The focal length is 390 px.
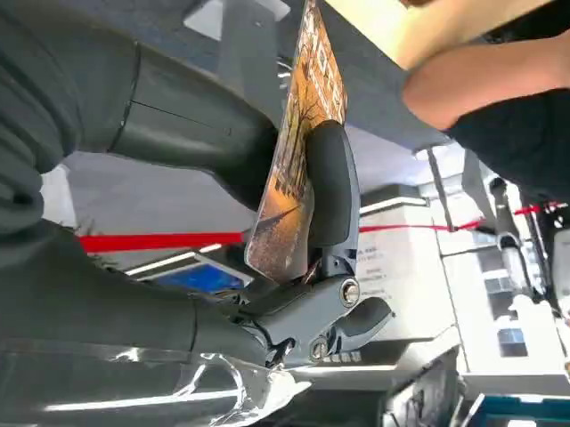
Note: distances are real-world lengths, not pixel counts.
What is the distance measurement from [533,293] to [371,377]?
396.8 cm

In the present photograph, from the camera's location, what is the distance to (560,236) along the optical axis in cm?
153.4

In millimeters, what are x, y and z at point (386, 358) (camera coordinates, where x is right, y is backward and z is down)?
(1429, -5288, 2028)

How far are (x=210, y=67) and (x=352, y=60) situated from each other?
71.9cm

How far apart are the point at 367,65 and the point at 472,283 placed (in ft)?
15.359

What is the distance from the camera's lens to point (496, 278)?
5454mm

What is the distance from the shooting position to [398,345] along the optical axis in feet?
17.114

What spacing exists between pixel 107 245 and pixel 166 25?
35.32 inches

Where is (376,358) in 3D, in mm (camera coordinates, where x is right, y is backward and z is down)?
(1300, -5383, 2060)

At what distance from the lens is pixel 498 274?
5.445m

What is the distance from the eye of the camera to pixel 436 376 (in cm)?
299.2

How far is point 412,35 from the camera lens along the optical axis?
522 millimetres

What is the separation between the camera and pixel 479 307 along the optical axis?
5546mm

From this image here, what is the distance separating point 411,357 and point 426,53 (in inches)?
201.58

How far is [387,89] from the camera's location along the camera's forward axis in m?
2.376

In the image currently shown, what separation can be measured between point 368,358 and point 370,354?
0.236 feet

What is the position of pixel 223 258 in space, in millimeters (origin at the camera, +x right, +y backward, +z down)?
(-187, -1205, 139)

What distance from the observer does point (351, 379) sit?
5.394 meters
